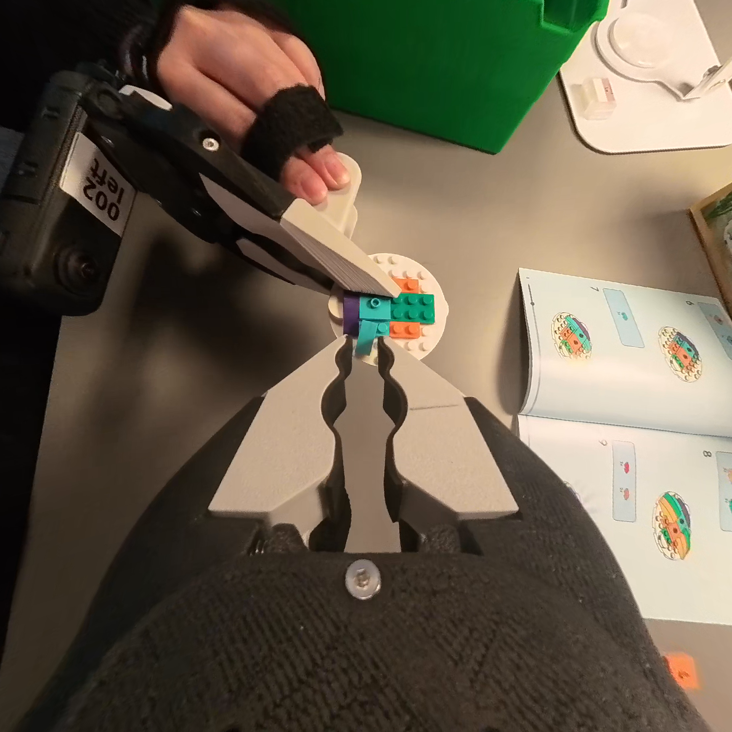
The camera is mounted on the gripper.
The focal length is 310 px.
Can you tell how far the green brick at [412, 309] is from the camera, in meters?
0.161
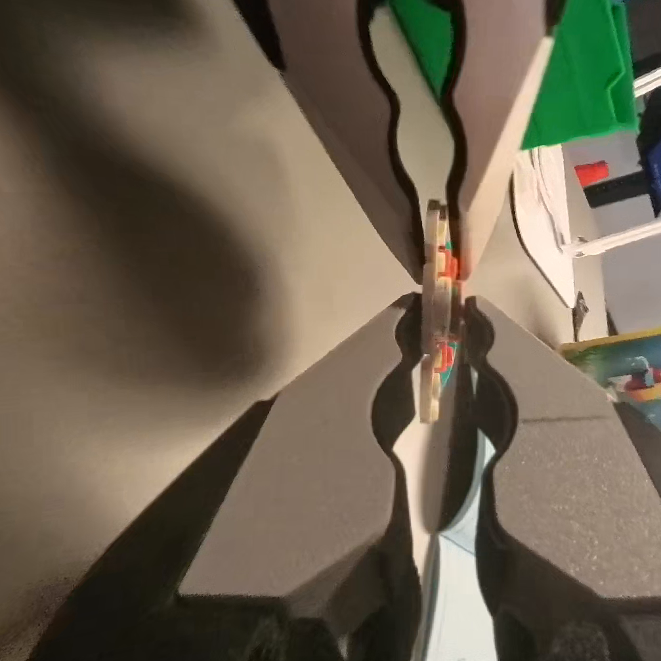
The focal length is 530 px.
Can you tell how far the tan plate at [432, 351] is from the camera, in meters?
0.127
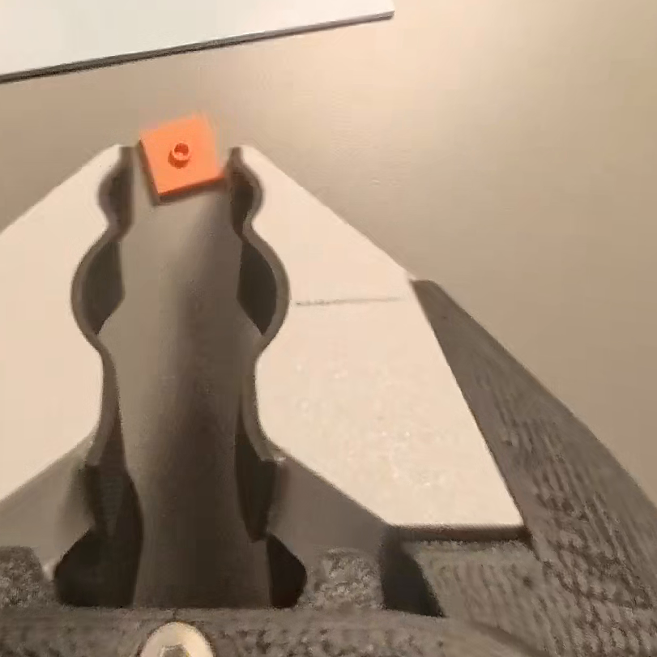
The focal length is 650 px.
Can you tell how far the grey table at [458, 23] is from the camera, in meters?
0.166
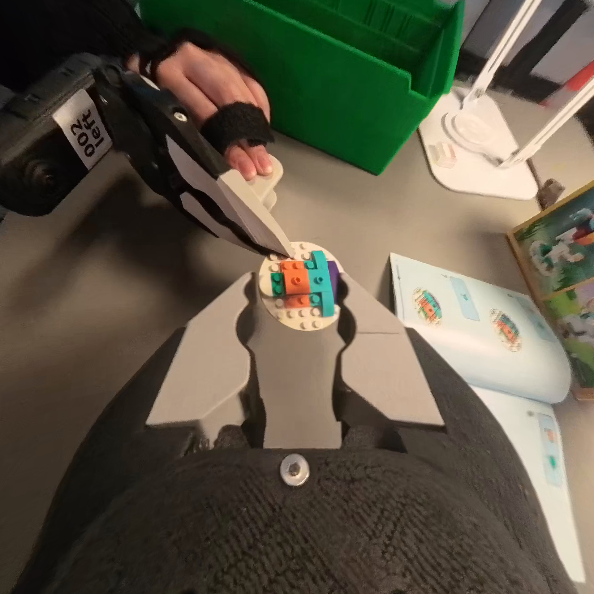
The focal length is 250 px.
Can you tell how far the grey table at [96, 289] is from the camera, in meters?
0.197
